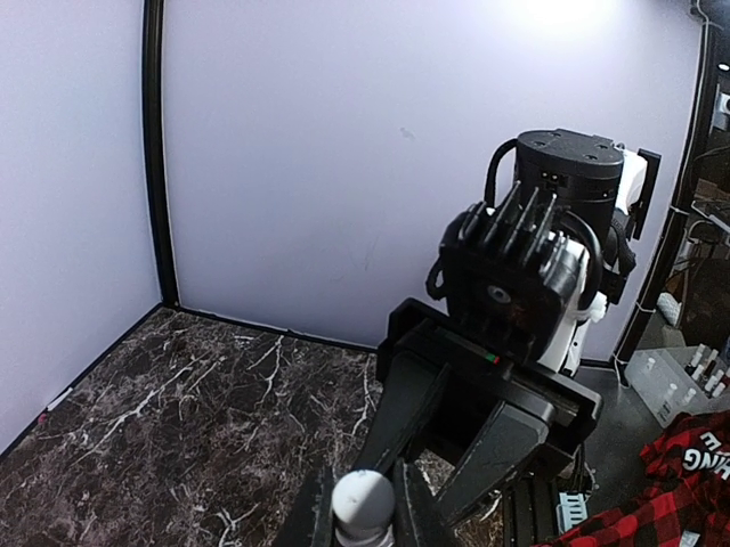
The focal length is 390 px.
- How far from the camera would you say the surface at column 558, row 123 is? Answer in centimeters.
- Roughly 54.2 cm from the viewpoint.
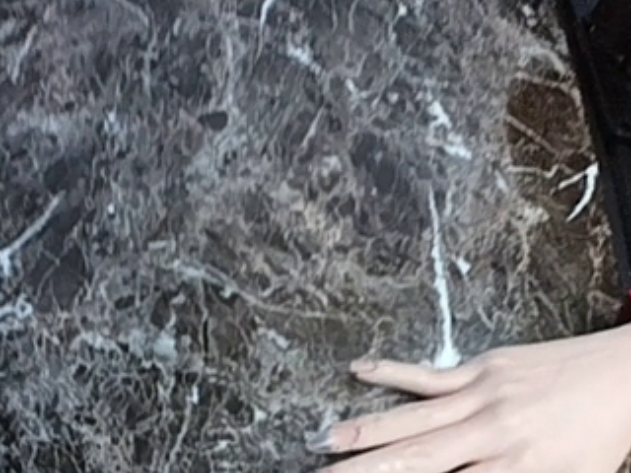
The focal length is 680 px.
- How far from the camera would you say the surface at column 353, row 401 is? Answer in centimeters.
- Roughly 29.8 cm from the viewpoint.
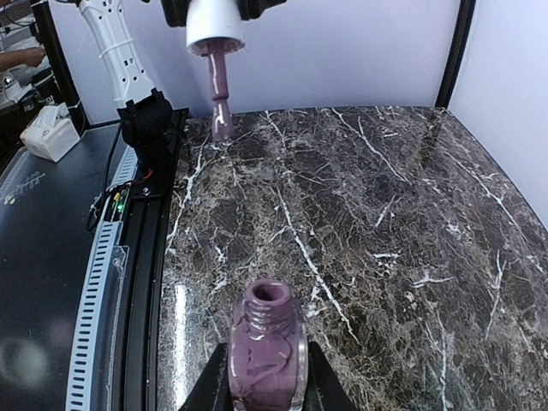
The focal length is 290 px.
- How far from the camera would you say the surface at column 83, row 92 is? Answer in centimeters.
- Roughly 60.5 cm from the viewpoint.
